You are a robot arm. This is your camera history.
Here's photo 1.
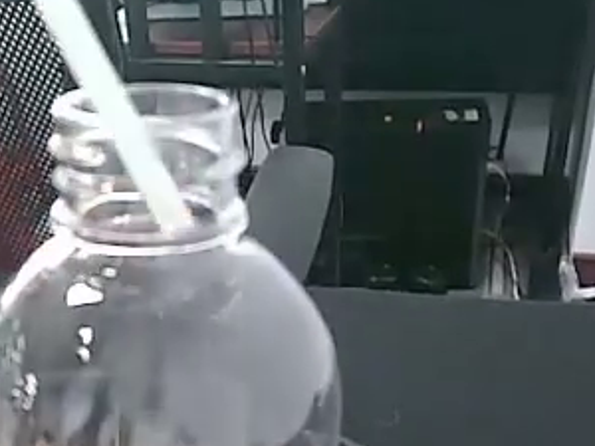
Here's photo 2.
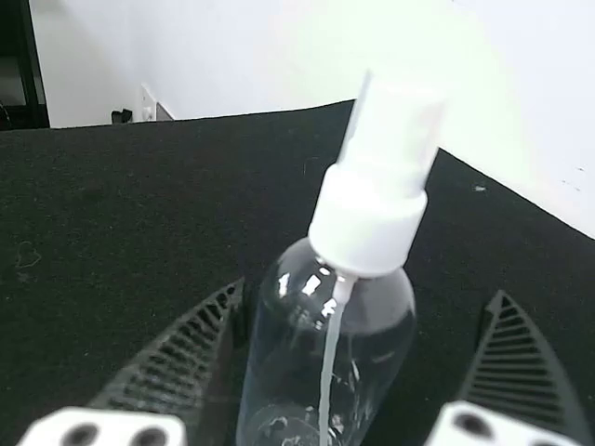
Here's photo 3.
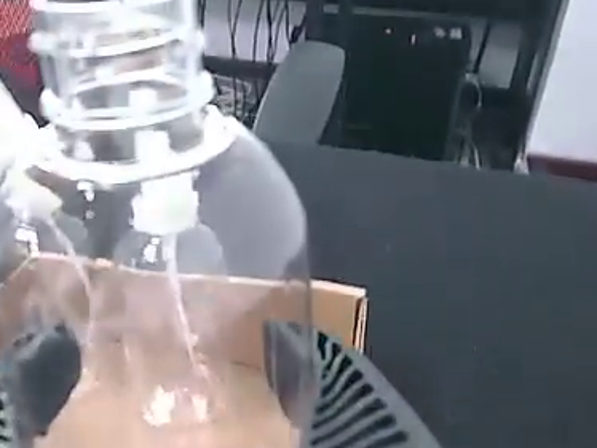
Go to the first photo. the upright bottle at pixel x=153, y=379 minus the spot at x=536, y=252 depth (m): -1.72
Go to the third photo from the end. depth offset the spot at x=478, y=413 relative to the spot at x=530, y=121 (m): -1.43
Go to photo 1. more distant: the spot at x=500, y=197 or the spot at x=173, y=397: spot at x=500, y=197
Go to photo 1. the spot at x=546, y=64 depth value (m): 1.72
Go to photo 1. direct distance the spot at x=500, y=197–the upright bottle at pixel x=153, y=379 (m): 1.80
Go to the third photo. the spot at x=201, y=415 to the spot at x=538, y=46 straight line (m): 1.74
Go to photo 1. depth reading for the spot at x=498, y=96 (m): 1.76
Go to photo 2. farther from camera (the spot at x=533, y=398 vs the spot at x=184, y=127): spot at x=184, y=127
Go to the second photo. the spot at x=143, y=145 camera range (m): 0.29
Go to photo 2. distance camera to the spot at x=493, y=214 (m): 0.32
